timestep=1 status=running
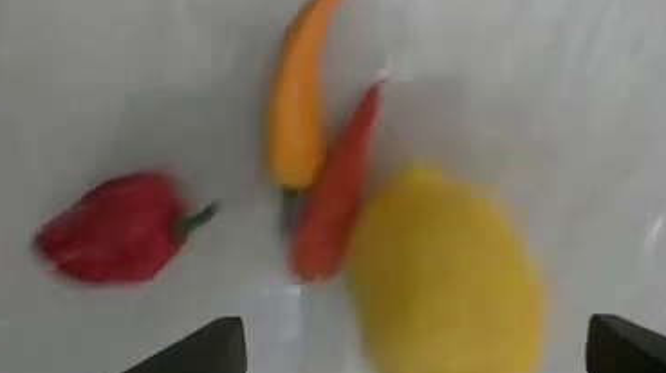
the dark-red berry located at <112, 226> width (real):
3.7 cm
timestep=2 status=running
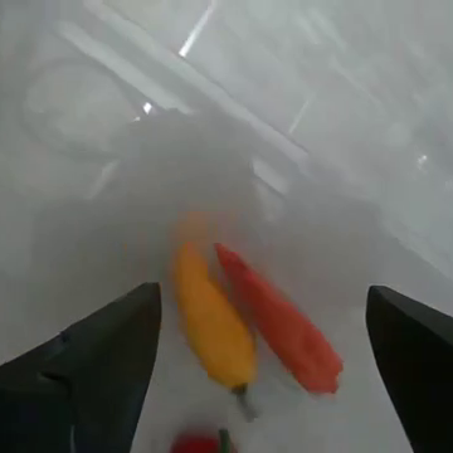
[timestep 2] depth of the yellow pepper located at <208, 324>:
11.2 cm
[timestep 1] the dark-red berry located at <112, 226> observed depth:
15.0 cm
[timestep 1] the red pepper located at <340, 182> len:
5.8 cm
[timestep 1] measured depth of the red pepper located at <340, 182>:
16.1 cm
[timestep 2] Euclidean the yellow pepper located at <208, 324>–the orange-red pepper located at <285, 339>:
2.5 cm
